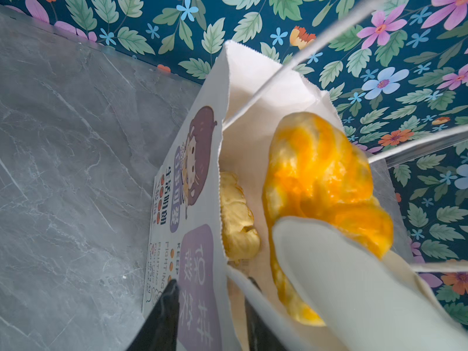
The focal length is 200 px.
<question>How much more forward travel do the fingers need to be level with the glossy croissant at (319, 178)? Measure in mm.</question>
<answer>20</answer>
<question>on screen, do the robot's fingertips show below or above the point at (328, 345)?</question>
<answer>above</answer>
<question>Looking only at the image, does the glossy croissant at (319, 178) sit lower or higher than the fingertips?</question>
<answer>higher</answer>
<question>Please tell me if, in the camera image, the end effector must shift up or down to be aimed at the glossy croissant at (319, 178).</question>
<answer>up</answer>
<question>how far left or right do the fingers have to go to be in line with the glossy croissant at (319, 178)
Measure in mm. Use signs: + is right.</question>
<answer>51</answer>
